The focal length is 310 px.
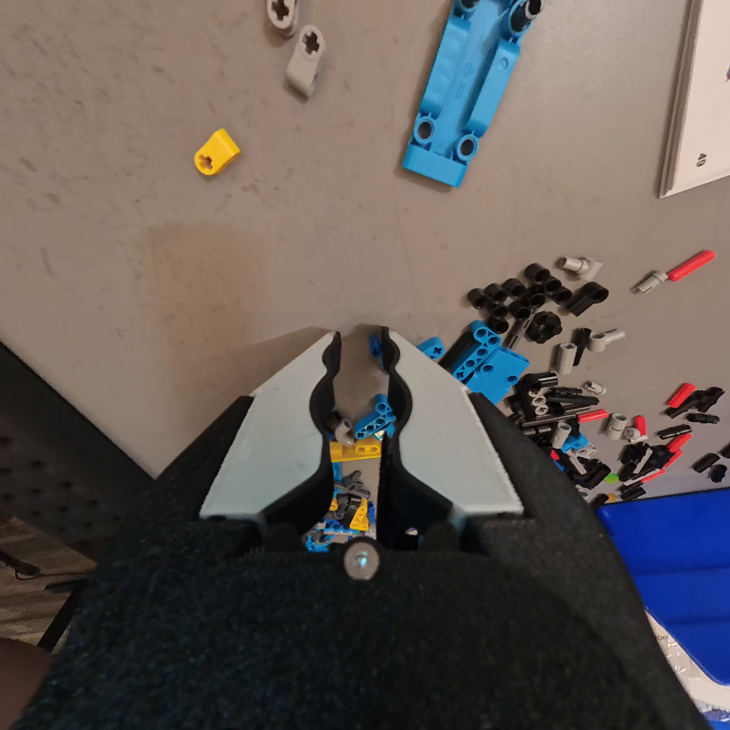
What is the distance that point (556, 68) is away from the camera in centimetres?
10.1

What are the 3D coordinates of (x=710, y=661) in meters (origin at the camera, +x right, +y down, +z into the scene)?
(0.179, 0.153, 0.159)

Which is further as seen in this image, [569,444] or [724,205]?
[569,444]

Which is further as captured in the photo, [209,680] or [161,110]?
[161,110]

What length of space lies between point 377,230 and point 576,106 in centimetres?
7.9

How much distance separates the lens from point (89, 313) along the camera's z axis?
149mm

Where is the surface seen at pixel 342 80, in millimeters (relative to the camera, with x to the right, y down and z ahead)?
(-8, -95, 102)

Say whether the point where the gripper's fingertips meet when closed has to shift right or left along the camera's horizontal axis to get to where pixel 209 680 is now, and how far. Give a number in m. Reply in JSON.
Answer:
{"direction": "left", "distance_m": 0.019}

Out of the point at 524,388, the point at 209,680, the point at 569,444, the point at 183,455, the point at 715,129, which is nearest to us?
the point at 209,680

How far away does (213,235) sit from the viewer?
12.9 cm

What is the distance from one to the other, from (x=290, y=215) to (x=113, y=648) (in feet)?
0.43

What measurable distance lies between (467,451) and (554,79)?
0.12 metres

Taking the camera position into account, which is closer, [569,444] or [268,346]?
[268,346]

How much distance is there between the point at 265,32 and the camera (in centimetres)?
9.5

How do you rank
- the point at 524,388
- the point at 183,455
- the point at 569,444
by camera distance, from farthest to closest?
the point at 569,444 → the point at 524,388 → the point at 183,455

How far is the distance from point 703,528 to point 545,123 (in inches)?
11.04

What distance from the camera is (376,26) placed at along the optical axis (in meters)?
0.10

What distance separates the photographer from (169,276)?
13.9cm

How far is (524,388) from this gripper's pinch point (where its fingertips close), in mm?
97

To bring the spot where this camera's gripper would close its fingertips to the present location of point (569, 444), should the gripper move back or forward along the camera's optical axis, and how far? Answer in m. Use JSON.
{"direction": "forward", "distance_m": 0.042}

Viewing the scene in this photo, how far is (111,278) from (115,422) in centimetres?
10.0

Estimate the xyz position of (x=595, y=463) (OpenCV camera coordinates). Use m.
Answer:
(0.158, 0.068, 0.210)

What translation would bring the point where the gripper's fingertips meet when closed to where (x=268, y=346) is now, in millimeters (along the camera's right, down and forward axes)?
(-49, 5, 8)

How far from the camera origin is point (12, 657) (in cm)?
22.4

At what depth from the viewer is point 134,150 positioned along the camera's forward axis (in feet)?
0.37

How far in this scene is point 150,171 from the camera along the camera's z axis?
0.381 ft

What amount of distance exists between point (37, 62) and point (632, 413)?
312 millimetres
